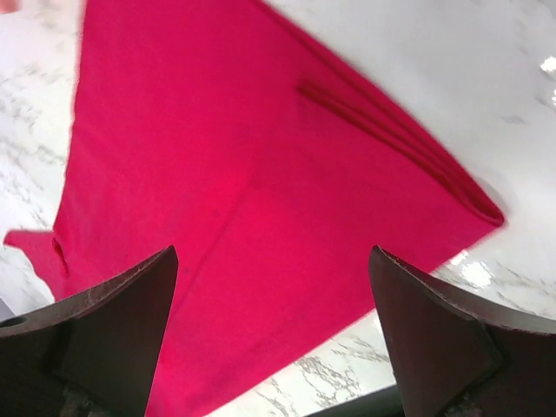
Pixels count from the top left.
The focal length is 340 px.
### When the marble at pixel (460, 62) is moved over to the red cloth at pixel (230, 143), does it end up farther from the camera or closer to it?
farther

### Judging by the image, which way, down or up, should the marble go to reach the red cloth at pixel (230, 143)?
down

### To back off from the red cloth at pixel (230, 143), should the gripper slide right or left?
right

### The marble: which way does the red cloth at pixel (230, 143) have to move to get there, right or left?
right

